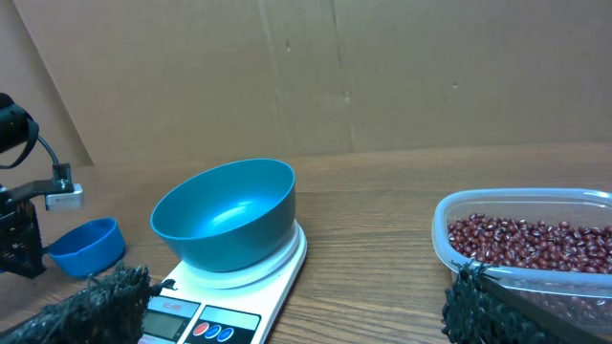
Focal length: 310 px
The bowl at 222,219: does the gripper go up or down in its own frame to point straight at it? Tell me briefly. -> The gripper should go down.
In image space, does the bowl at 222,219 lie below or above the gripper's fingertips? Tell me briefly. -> The bowl at 222,219 appears above the gripper's fingertips in the frame.
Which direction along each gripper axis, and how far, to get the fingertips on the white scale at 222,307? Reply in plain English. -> 3.2 inches left, 7.1 inches down and 6.0 inches forward in the gripper frame.
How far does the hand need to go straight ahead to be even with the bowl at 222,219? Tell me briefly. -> That'd be 11.1 inches.
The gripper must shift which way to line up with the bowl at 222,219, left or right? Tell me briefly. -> Pretty sure it's left.
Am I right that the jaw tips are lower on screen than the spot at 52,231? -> Yes.
